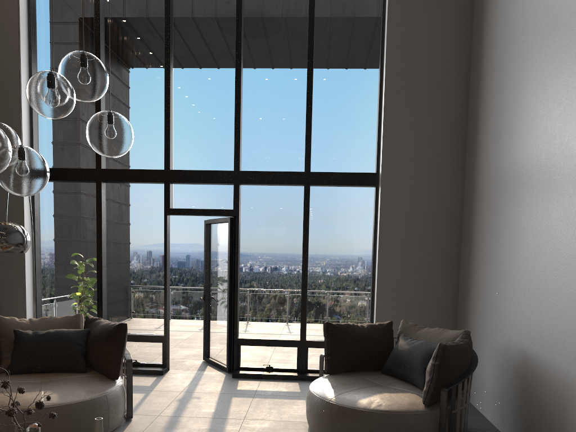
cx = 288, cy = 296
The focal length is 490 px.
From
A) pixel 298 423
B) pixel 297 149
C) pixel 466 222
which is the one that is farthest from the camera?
pixel 297 149

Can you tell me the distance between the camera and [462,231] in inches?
225

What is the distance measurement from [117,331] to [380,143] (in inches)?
145

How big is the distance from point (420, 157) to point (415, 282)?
56.4 inches

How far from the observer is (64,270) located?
6292mm

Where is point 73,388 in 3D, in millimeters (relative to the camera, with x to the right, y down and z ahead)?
(-1727, 747, 3963)

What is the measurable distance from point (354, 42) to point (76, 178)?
148 inches

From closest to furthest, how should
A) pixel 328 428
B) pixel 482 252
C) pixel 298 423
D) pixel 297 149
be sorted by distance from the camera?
1. pixel 328 428
2. pixel 298 423
3. pixel 482 252
4. pixel 297 149

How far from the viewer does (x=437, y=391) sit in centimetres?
375

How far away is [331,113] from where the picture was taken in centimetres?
594

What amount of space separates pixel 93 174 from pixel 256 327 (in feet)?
9.03

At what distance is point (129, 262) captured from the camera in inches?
245

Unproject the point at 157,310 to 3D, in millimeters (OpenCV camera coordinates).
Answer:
(-1665, 179, 6268)

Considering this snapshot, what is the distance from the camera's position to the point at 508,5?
447cm

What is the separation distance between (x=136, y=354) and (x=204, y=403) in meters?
1.75

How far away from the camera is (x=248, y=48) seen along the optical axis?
5.93 metres

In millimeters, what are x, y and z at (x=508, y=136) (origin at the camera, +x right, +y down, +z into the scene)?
(1967, -1418, 4386)

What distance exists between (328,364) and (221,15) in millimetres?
4376

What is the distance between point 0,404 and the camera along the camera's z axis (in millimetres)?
3605

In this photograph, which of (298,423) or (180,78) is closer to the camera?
(298,423)

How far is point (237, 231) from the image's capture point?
6022 mm

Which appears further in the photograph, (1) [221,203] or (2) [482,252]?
(1) [221,203]
